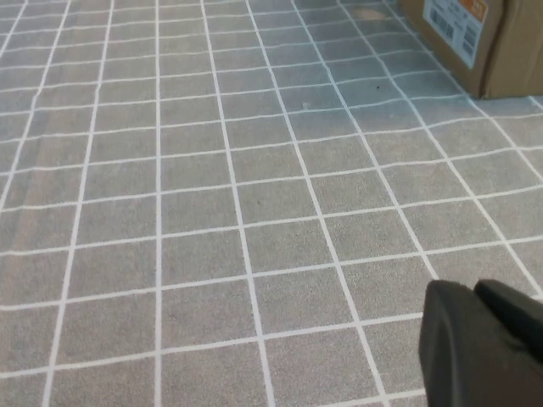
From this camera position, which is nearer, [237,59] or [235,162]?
[235,162]

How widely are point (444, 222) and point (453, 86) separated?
166 millimetres

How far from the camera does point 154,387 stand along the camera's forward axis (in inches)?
9.07

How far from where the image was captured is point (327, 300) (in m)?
0.265

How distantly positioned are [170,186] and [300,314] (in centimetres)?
13.0

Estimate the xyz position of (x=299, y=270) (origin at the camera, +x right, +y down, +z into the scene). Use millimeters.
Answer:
(17, 30, 280)

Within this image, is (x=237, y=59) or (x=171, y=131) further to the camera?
(x=237, y=59)

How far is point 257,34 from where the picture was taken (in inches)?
19.71

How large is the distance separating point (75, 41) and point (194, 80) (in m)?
0.144

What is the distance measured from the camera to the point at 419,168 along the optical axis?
0.344m

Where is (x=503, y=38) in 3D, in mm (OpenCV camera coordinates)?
(167, -126, 370)

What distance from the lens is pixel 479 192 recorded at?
1.064ft

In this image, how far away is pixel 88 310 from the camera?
0.262 m

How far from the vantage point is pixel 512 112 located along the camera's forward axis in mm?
391

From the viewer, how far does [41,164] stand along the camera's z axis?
1.161 ft

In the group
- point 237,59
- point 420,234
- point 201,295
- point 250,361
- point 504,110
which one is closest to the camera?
point 250,361

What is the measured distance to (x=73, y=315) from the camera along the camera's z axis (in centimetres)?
26.0

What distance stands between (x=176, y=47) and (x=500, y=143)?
11.56 inches

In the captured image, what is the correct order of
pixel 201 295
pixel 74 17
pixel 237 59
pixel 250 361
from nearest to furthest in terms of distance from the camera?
pixel 250 361
pixel 201 295
pixel 237 59
pixel 74 17

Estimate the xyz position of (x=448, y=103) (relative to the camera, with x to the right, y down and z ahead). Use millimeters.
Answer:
(139, -87, 402)

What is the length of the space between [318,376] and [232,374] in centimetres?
3.9

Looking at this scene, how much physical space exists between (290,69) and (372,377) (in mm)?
294
